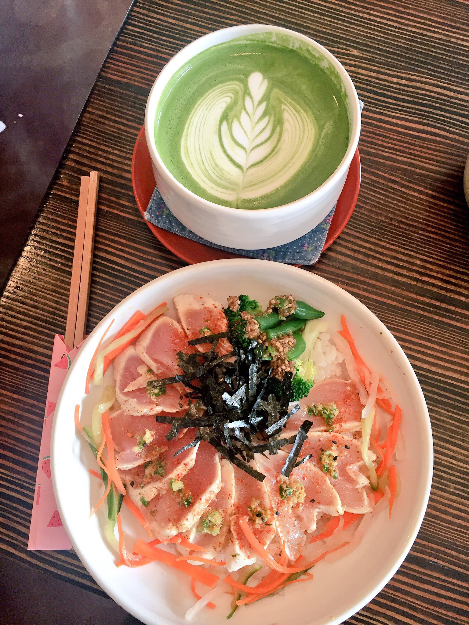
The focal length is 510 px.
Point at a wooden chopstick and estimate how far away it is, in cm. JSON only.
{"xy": [87, 258], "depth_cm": 32.4}
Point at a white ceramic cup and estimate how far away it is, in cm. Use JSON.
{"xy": [250, 219], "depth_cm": 23.7}
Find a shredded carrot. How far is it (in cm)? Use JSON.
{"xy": [361, 363], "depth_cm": 29.9}
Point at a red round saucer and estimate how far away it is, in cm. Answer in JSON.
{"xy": [212, 253], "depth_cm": 30.3}
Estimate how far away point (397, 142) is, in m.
0.334
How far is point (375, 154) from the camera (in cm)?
33.3
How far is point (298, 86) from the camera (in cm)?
27.2
